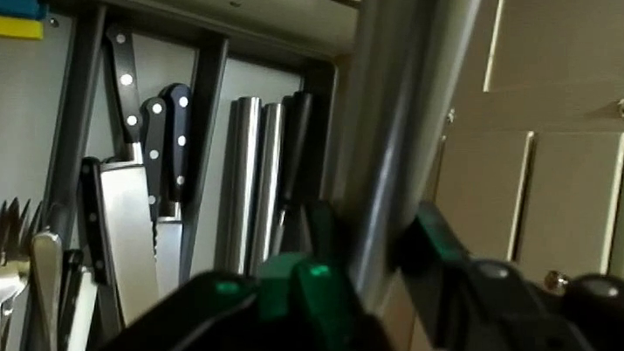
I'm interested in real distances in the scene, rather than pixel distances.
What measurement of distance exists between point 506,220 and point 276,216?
0.644 meters

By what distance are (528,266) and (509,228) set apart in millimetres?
72

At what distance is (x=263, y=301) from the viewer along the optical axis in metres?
0.124

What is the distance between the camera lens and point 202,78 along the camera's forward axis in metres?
0.561

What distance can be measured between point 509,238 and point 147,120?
2.446ft

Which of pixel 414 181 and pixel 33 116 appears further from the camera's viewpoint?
pixel 33 116

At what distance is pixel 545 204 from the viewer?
1.056 m

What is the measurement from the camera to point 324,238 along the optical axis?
14.5cm

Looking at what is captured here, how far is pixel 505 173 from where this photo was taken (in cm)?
113.6

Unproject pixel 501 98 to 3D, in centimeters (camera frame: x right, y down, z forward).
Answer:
(33.5, -13.8, 118.9)

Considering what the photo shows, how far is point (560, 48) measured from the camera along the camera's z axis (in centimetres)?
110.7

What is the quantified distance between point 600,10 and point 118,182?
859 mm

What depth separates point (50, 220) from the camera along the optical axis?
0.499 m

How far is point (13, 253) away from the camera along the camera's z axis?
48.2 centimetres

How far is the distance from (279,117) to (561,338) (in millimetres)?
496

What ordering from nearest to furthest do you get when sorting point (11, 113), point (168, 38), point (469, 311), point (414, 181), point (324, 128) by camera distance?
point (469, 311) → point (414, 181) → point (11, 113) → point (168, 38) → point (324, 128)

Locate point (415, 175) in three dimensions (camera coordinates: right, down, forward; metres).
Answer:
(0.024, 0.000, 0.154)

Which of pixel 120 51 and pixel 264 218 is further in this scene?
pixel 264 218

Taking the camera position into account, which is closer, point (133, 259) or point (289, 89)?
point (133, 259)

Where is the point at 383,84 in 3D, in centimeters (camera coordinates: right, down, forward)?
(1.5, -2.0, 14.0)

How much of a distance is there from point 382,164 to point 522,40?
111.8cm

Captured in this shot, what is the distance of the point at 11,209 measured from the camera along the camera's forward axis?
0.489 metres

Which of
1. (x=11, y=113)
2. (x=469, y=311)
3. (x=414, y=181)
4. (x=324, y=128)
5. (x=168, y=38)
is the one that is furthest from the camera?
(x=324, y=128)
